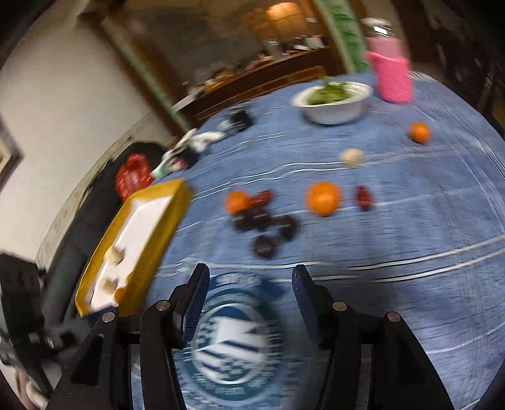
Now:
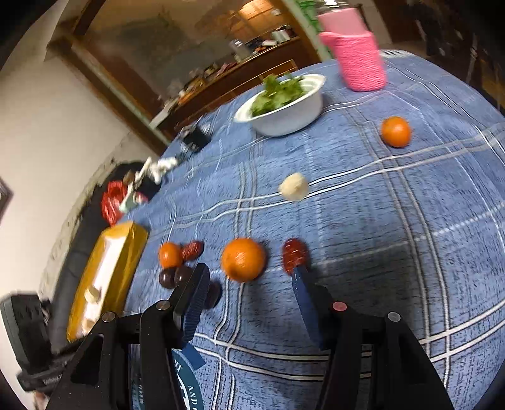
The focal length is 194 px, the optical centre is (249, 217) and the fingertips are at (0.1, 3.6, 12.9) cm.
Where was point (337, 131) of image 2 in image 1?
[376, 126]
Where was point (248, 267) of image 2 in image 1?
[328, 203]
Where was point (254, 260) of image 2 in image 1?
[331, 199]
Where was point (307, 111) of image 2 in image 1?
[354, 109]
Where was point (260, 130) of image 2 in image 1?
[314, 117]
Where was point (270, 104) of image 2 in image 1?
[322, 99]
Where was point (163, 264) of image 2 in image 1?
[231, 209]
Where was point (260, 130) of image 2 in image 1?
[313, 117]
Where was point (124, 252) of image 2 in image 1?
[171, 206]
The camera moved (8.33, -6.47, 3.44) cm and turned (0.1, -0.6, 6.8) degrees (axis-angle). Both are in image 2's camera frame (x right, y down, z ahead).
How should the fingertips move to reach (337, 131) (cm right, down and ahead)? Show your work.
In image 1: (376, 126)
Lens distortion: too large to triangulate
Depth by eye ≈ 20.5 cm
Right of the camera ≈ 10.9 cm
Down from the camera ≈ -10.7 cm
Offset = (right, down, depth) - fingertips = (10.9, -10.7, 20.5) - (0.1, 3.6, 12.9) = (10.8, -14.3, 7.6) cm
Would closing now pinch that exact spot? no
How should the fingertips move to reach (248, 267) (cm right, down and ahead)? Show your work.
In image 1: (328, 203)
Lens distortion: too large to triangulate
Depth by eye ≈ 14.4 cm
Right of the camera = (x - centre x) · depth / focal length = (248 - 249) · 14.4 / 194 = -0.1 cm
Down from the camera = (y - centre y) · depth / focal length = (267 - 217) · 14.4 / 194 = 3.7 cm
Offset = (right, down, depth) - fingertips = (-0.1, 3.7, 14.4) - (0.1, 3.6, 12.9) = (-0.2, 0.1, 1.5) cm
Would closing now pinch that exact spot? maybe
